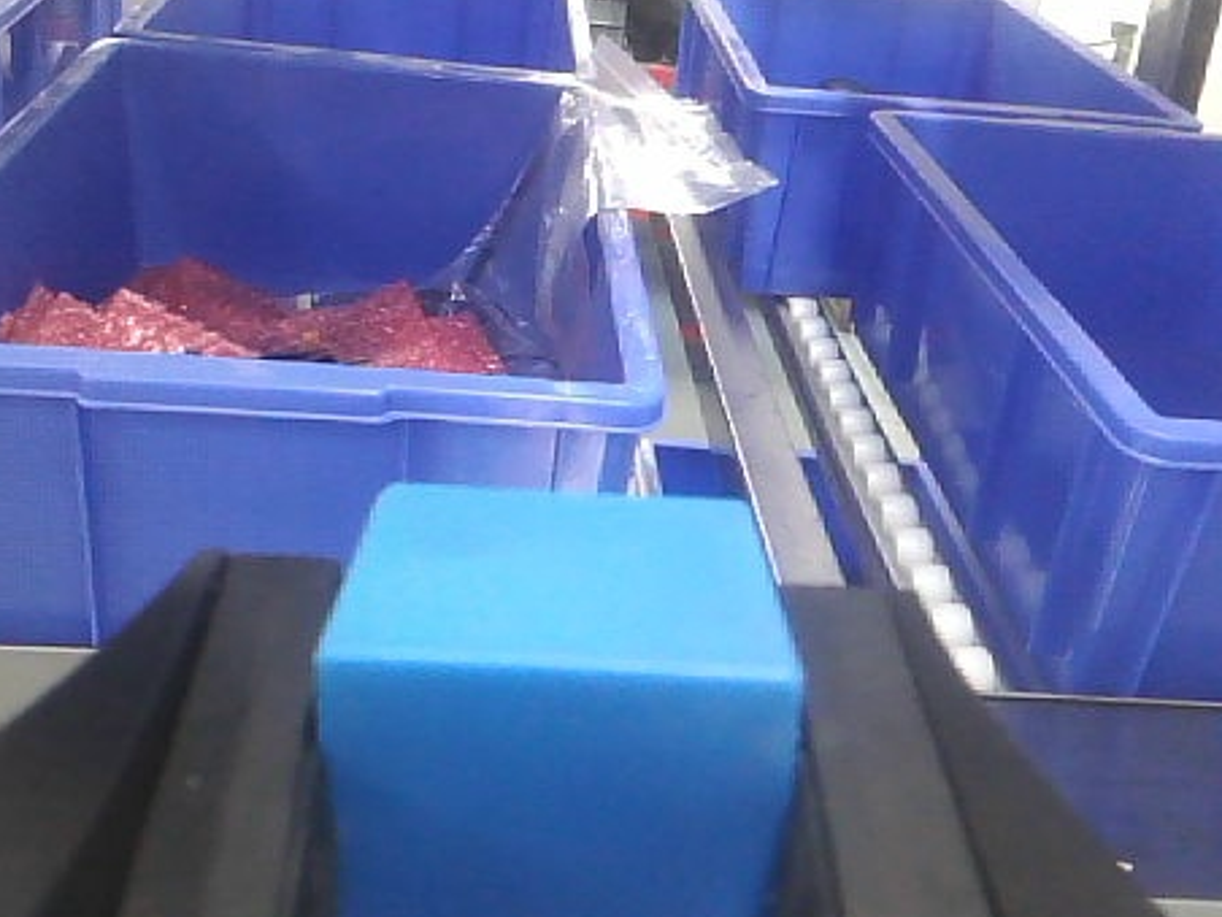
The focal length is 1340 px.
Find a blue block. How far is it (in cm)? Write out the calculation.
Location: (563, 674)
Opposite edges: (331, 770), (790, 781)
Span in the image = sqrt((790 - 331)^2 + (781 - 770)^2) = 459 px
Physical span: about 3.2 cm
Distance from the camera = focal length * physical span / span in the image = 1340 * 3.2 / 459 = 9.3 cm
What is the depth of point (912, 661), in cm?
10.5
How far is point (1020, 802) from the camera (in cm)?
9.0
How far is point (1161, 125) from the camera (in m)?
1.01
